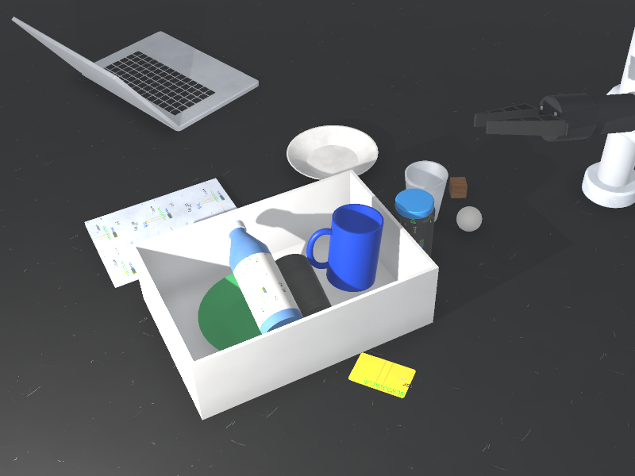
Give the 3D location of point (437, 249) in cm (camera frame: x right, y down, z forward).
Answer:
(20.3, 1.9, 137.4)

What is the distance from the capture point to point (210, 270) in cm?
132.9

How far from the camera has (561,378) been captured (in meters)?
1.17

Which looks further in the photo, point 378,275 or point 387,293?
point 378,275

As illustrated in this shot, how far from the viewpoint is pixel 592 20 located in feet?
6.34

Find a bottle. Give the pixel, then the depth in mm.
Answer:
(260, 280), 1148 mm

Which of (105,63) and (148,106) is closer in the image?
(148,106)

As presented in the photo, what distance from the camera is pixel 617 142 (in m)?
1.37

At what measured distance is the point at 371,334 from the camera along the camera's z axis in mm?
1198

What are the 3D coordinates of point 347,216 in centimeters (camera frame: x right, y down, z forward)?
(4.6, -3.2, 125.4)

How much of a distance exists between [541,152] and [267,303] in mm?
709

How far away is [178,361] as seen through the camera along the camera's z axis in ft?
3.79

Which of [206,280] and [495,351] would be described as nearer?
[495,351]

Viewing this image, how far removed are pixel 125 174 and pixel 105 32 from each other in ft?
1.86

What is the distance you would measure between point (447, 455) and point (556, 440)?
151 millimetres

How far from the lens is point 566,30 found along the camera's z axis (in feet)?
6.24

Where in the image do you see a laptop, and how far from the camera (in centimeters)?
(160,77), 177.0 centimeters

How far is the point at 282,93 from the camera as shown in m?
1.74

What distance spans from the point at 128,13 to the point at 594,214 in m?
1.23

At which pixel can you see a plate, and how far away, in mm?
(332, 151), 1574 mm

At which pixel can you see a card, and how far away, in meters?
(382, 374), 1.184 meters
